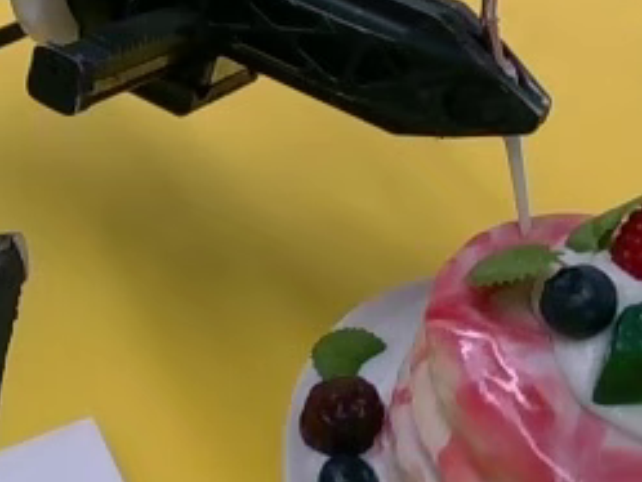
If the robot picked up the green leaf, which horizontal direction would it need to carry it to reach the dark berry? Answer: right
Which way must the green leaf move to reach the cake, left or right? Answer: right
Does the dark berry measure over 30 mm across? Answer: no
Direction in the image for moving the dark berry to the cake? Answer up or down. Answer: down
